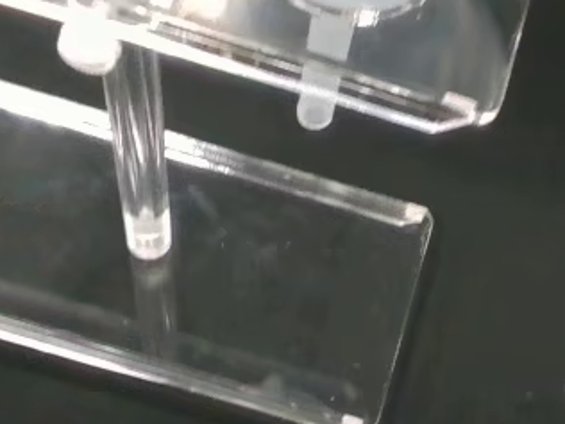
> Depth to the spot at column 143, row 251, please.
I'd estimate 40.3 cm.
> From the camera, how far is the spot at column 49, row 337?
Approximately 39.1 cm.
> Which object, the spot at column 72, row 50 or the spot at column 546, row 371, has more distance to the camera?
That would be the spot at column 546, row 371.
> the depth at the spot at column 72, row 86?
It's roughly 44.4 cm from the lens.
